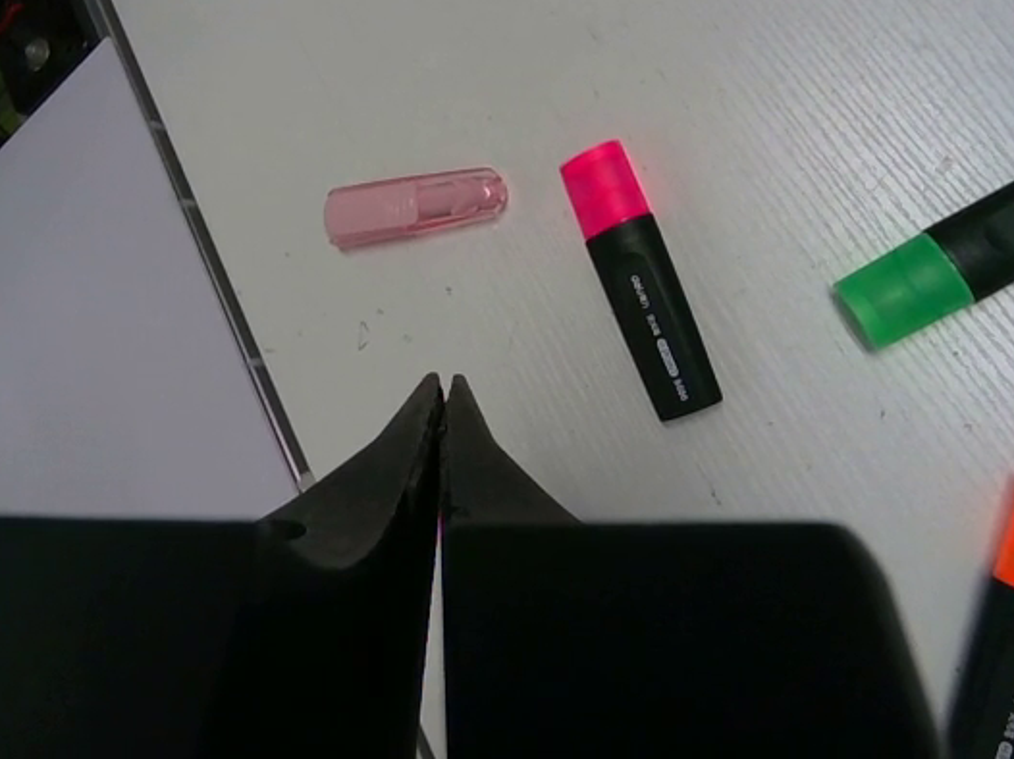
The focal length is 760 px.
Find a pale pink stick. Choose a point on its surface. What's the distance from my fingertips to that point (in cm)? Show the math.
Where the fingertips would meet: at (444, 392), depth ≈ 14.9 cm
Pale pink stick: at (415, 207), depth ≈ 32.1 cm
Ahead = object depth − fingertip depth = 32.1 − 14.9 = 17.2 cm
Right of the fingertips ≈ -2.0 cm
Down from the fingertips ≈ -5.9 cm
Straight-line distance = √(ahead² + right² + down²) = √(17.2² + (-2.0)² + (-5.9)²) = 18.3 cm
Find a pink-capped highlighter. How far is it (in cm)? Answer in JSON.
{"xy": [640, 278], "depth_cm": 27.4}
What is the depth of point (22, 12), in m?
0.459
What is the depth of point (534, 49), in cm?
31.5
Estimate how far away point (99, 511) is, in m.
0.398
